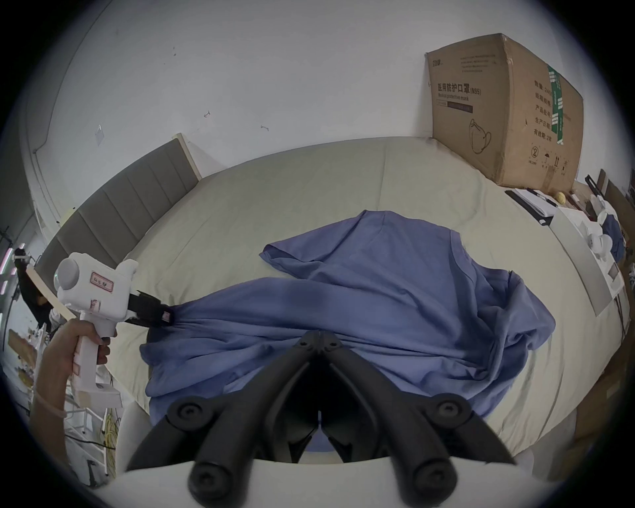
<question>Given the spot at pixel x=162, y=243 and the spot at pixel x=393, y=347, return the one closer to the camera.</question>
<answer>The spot at pixel x=393, y=347 is in front.</answer>
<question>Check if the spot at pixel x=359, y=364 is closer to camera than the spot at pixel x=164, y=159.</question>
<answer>Yes.</answer>
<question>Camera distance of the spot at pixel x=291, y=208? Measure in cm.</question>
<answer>Maybe 44.2cm.</answer>
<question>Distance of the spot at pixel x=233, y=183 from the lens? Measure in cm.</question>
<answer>About 72.8cm from the camera.</answer>
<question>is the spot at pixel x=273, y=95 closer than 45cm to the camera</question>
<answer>No.</answer>
